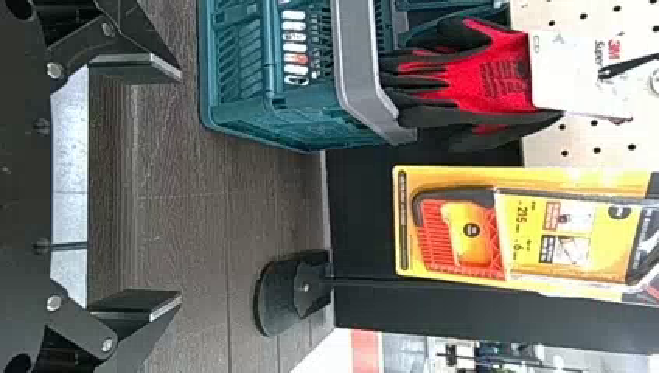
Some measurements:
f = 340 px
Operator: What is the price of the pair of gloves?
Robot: The photo does not show it.
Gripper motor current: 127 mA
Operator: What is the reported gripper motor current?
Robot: 127 mA
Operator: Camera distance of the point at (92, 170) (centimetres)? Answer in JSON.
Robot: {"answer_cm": 21.2}
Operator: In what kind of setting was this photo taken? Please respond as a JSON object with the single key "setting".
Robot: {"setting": "store"}
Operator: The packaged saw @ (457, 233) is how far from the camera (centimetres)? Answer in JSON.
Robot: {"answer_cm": 31.8}
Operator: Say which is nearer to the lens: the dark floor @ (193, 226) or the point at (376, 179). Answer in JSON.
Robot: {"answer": "dark floor @ (193, 226)"}
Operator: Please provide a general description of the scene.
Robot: The photo, which appears to be turned on its side, shows a retail display with red and black gloves and a tool in yellow packaging hanging from it. A teal basket with a grey handle is beside the display, above a dark wood-look floor. Black gripper parts are visible along the left edge.
